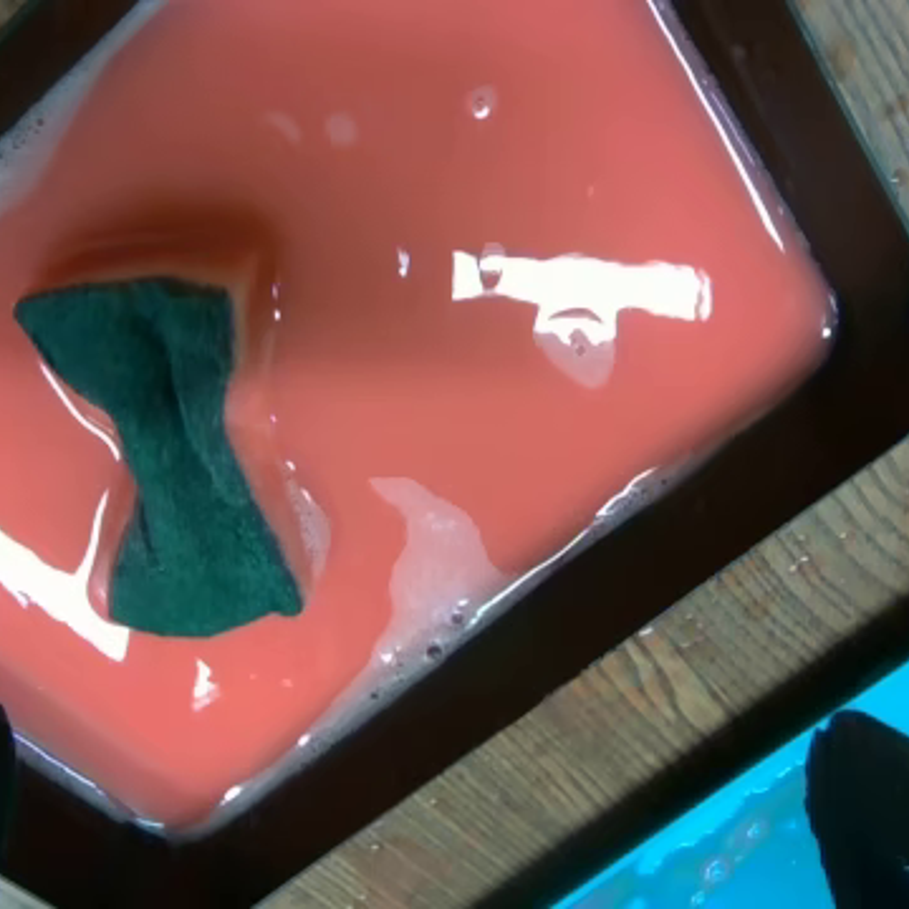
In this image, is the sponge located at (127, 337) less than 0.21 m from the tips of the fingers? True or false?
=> true
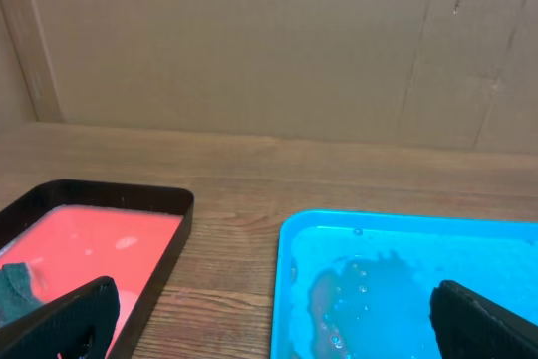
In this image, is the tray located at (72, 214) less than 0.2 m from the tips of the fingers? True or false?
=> false
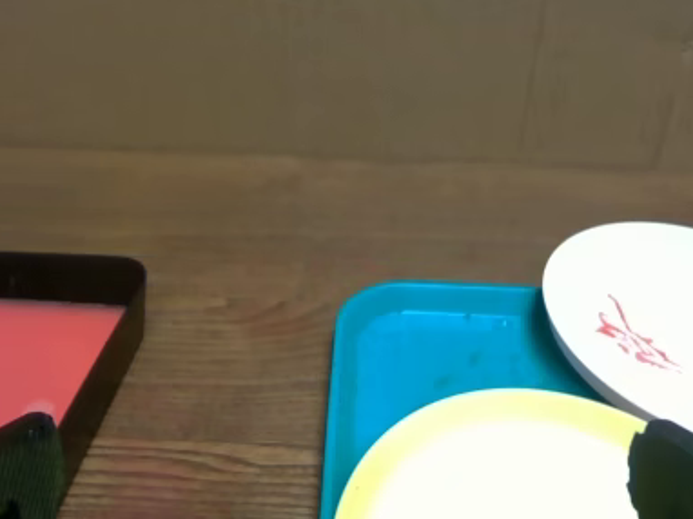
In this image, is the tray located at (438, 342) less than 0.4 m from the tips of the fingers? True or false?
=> true
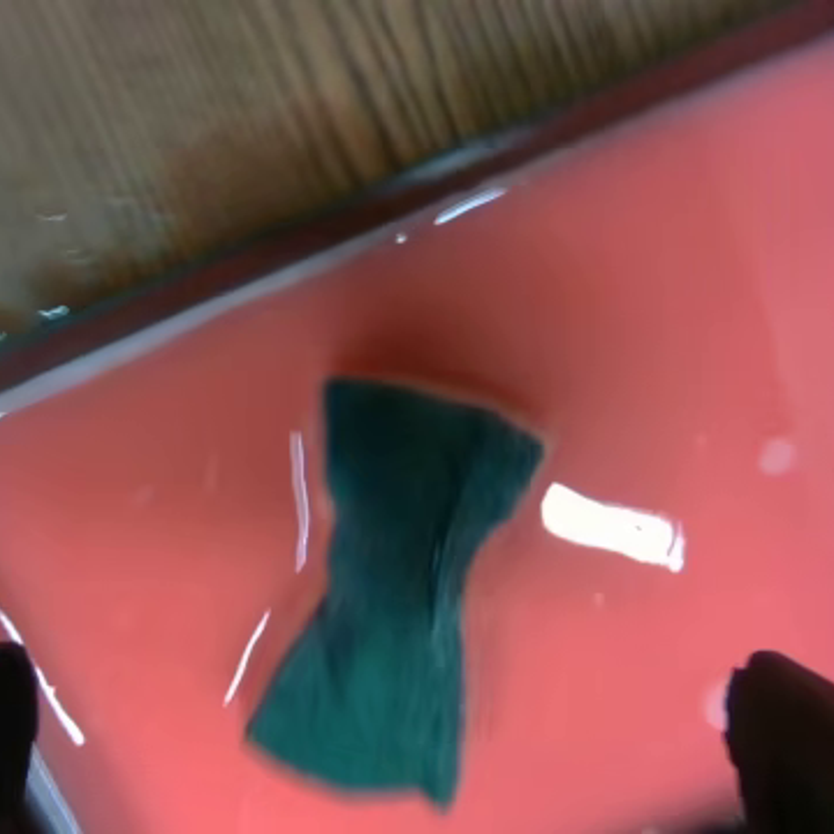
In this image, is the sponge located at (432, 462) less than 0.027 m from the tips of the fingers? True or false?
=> false
